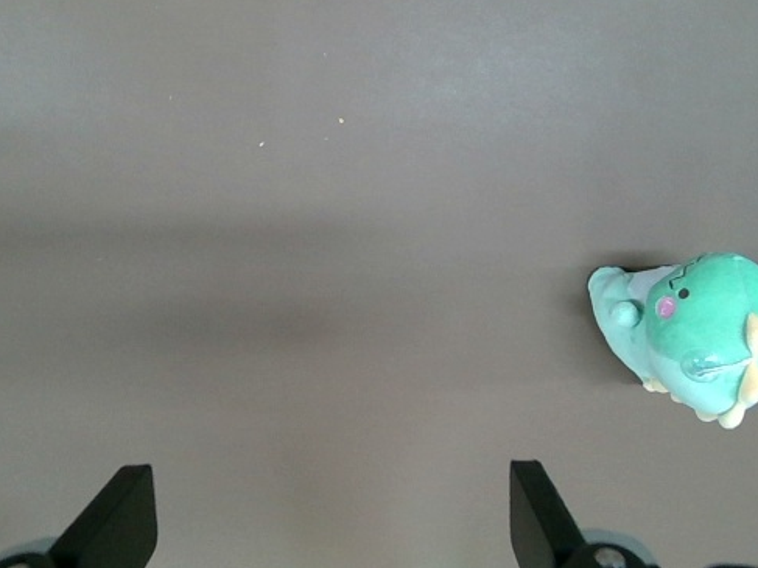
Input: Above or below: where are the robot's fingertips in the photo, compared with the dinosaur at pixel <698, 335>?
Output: In the photo, the robot's fingertips are below the dinosaur at pixel <698, 335>.
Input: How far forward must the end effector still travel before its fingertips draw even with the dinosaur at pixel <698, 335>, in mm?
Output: Roughly 273 mm.
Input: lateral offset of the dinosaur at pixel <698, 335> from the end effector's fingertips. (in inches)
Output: Looks like 10.0 in right.
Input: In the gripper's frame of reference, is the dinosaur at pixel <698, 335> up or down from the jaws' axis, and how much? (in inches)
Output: The gripper should go 1.2 in down.
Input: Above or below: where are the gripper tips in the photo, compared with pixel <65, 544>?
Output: The gripper tips appear above pixel <65, 544> in the photo.
